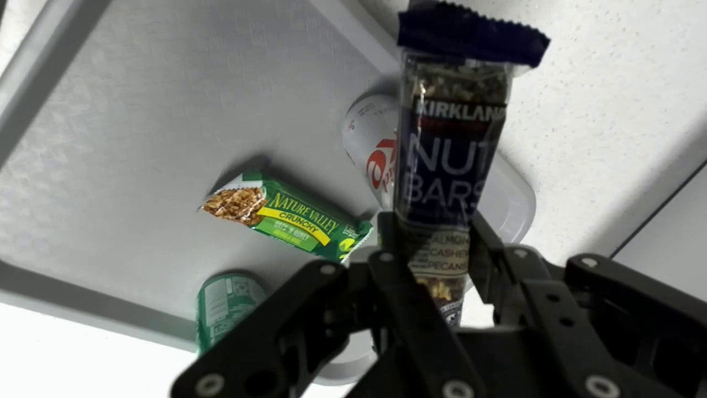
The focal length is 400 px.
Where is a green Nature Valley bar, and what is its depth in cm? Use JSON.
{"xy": [293, 216], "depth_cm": 30.4}
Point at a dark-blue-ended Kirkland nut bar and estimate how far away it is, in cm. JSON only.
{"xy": [450, 149], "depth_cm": 12.9}
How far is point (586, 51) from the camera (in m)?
0.340
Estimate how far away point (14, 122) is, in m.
0.229
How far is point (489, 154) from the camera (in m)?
0.131
